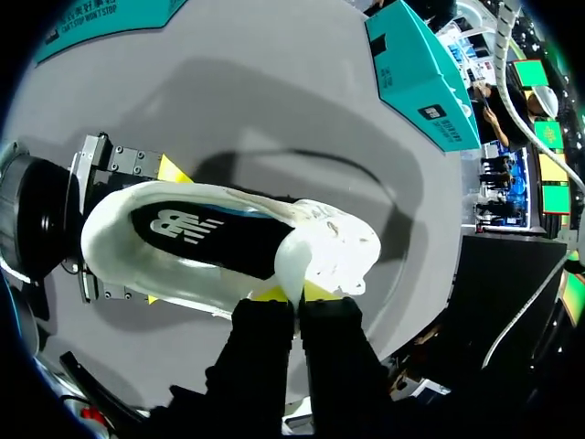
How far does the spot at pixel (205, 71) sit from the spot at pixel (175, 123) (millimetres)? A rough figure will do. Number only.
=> 76
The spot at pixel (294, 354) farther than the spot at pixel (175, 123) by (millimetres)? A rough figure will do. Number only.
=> 75
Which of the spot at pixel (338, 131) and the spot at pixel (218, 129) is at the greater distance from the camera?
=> spot at pixel (338, 131)
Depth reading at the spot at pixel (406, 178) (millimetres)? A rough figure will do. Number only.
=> 346
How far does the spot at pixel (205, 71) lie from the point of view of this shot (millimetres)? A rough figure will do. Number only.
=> 169
